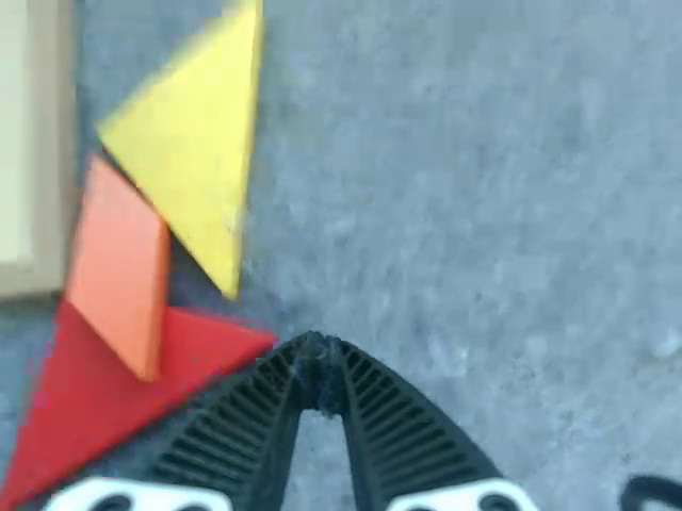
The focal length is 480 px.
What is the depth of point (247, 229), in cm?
16.0
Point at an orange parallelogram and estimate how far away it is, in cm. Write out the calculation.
Position in the image: (118, 267)
Opposite edges: (71, 264), (168, 273)
Size in the image = sqrt((168 - 71)**2 + (273 - 264)**2) = 97 px
Real size ~ 3.0 cm
Distance = focal length * real size / size in the image = 480 * 3.0 / 97 = 14.8 cm
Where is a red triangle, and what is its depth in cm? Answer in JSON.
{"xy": [64, 427], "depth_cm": 14.6}
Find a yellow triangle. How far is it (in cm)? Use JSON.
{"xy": [204, 139], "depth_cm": 16.1}
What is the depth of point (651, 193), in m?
0.153
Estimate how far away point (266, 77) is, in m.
0.171
